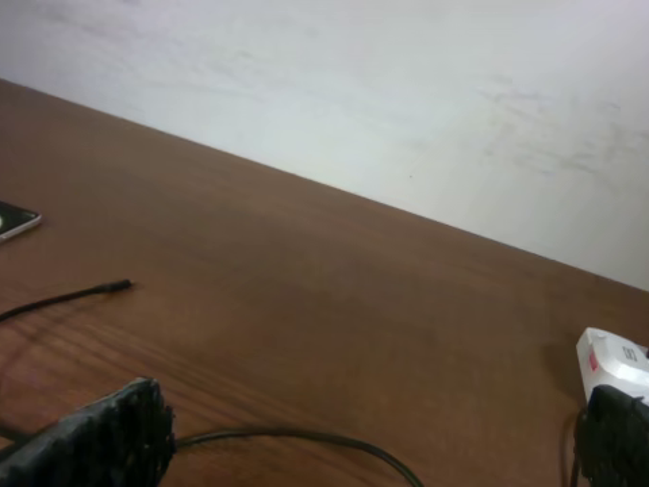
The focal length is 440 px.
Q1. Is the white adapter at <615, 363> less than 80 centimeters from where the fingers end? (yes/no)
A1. Yes

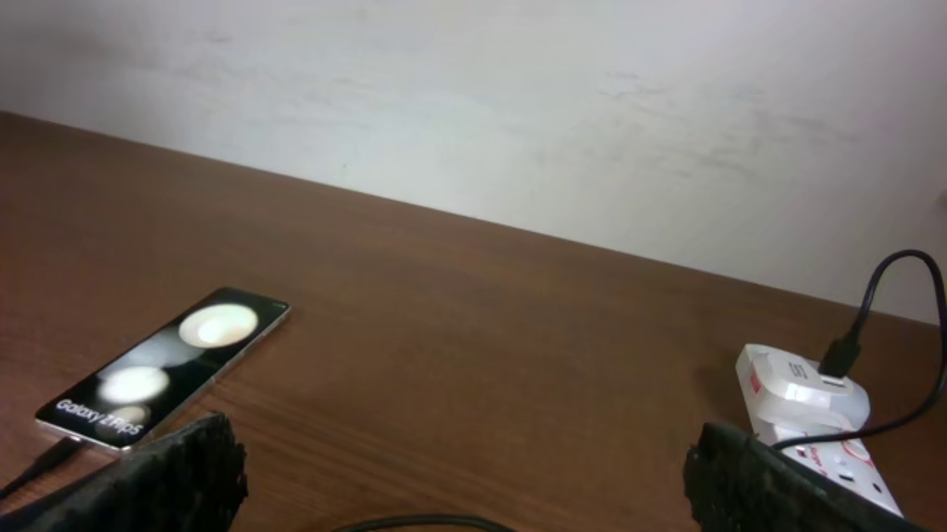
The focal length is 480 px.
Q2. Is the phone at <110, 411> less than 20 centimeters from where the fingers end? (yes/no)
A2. No

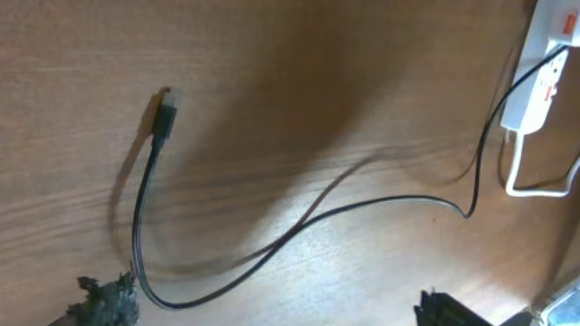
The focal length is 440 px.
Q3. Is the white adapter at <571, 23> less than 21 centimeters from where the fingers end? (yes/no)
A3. No

